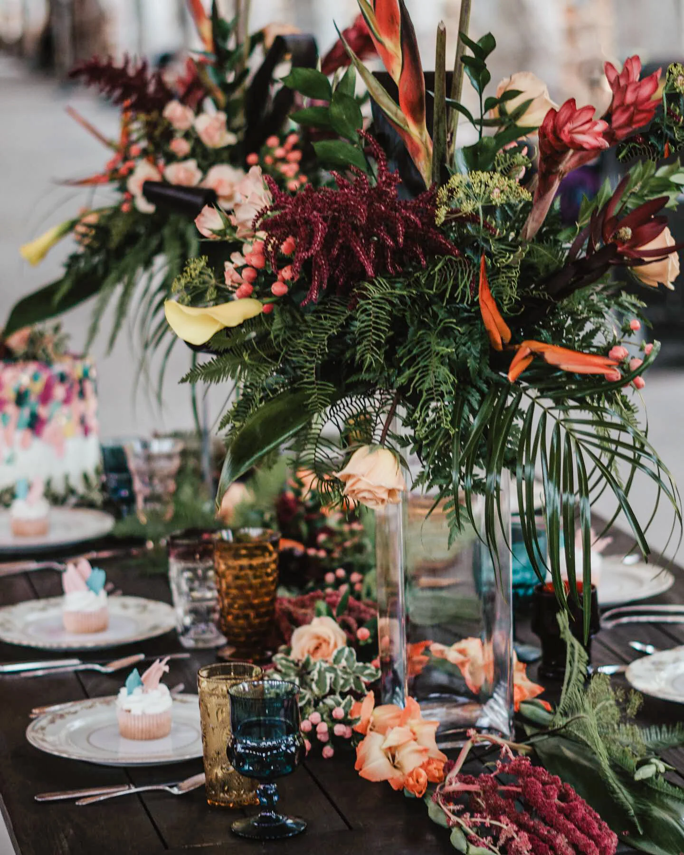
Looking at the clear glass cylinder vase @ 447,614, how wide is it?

0.13m

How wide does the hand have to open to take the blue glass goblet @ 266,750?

0.07m

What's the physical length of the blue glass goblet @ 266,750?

0.14m

